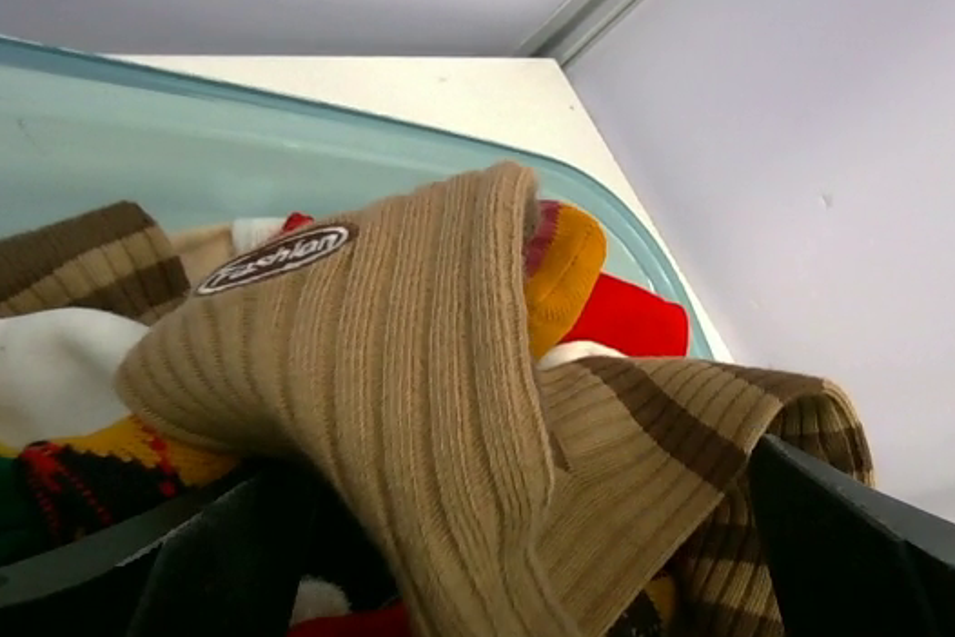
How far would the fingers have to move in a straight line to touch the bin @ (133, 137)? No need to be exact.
The bin @ (133, 137) lies roughly 125 millimetres from the fingertips.
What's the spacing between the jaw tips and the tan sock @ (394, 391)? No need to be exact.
The distance from the fingertips to the tan sock @ (394, 391) is 61 millimetres.
